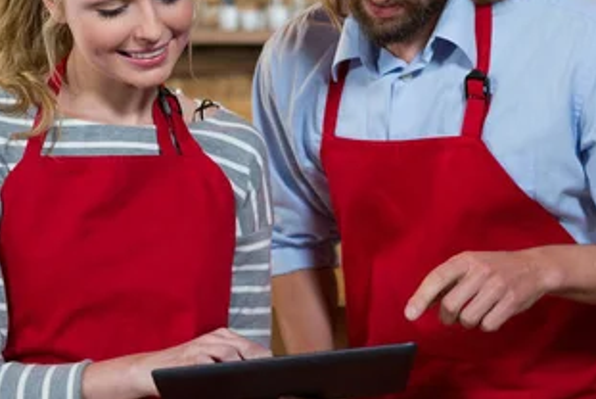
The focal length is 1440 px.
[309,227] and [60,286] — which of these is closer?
[60,286]

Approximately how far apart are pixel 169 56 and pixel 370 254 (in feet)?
1.24

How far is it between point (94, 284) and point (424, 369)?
16.9 inches

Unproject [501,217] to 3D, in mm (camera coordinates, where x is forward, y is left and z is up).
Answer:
(1662, -236, -21)

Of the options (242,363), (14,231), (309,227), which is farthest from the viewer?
(309,227)

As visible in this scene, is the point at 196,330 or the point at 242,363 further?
the point at 196,330

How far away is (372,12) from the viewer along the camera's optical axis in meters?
1.64

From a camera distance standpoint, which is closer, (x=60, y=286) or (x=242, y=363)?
(x=242, y=363)

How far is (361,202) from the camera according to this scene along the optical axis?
5.61 feet

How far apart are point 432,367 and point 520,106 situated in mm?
326

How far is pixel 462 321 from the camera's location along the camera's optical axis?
4.55ft

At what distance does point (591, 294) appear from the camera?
1.51 metres

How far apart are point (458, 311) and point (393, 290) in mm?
317

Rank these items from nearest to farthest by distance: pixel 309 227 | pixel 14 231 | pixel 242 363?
pixel 242 363
pixel 14 231
pixel 309 227

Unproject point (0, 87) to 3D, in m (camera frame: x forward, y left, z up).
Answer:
(1.56, 0.32, 0.12)

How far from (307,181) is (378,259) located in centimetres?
18

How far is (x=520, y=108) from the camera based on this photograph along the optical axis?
1.66 metres

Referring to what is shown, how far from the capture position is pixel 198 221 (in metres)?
1.55

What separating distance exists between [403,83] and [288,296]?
0.34 m

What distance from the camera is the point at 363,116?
68.8 inches

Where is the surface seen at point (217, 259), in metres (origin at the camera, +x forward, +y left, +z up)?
(1.57, 0.09, -0.07)

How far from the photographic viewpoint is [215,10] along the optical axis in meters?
4.64

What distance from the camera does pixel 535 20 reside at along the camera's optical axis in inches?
66.2
